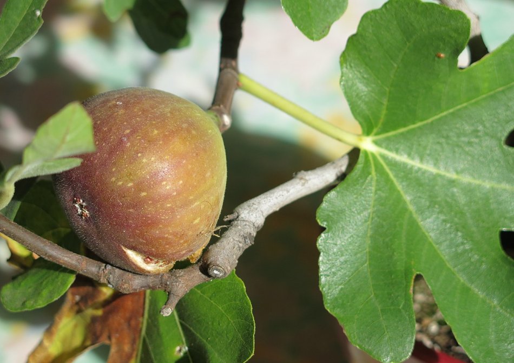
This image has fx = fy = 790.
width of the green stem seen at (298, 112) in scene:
0.3 centimetres.
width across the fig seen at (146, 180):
4.4 centimetres.
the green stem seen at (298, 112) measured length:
4.3 centimetres.
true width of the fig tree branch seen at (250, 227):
0.8 centimetres.
